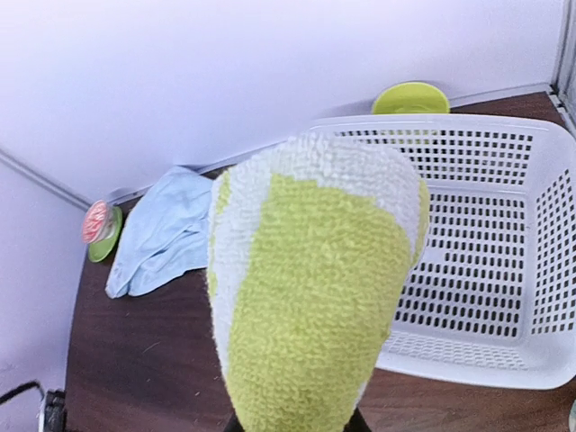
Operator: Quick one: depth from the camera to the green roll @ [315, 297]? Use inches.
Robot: 2.0
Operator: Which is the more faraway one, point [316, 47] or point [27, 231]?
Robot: point [27, 231]
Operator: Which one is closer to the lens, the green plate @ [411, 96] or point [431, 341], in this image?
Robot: point [431, 341]
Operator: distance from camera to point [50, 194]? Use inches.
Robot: 27.3
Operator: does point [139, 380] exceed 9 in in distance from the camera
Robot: Yes
